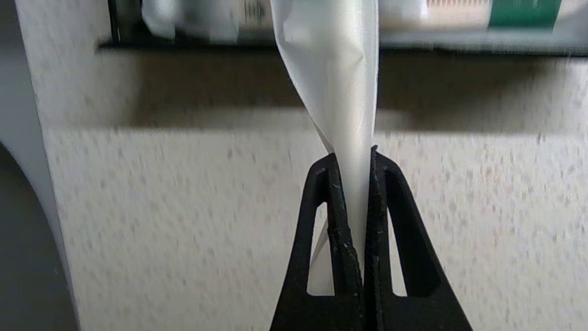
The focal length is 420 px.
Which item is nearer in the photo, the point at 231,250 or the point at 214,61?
the point at 214,61

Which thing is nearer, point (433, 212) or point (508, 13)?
point (508, 13)

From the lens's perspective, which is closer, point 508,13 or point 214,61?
point 508,13

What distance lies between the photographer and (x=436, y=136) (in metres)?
0.215

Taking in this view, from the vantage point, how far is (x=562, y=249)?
23.3 centimetres

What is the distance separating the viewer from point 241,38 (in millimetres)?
183

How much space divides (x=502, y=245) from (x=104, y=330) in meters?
0.245

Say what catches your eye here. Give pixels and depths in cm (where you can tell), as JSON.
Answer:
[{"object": "long slim packet", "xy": [333, 62], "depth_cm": 11.7}, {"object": "tray", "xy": [388, 51]}]

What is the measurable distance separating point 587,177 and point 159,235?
9.51 inches

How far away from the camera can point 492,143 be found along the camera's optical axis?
0.709ft

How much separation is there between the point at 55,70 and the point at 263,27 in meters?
0.107

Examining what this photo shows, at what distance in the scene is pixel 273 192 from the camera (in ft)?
0.741

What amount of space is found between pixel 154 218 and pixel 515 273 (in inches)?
8.39

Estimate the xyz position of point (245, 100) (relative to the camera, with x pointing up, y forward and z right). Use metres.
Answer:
(0.033, 0.212, -0.024)

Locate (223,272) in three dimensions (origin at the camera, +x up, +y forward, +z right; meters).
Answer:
(-0.062, 0.241, -0.041)

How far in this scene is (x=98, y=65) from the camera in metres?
0.209

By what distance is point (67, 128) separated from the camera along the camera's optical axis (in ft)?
0.718

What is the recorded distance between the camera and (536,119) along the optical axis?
212 millimetres
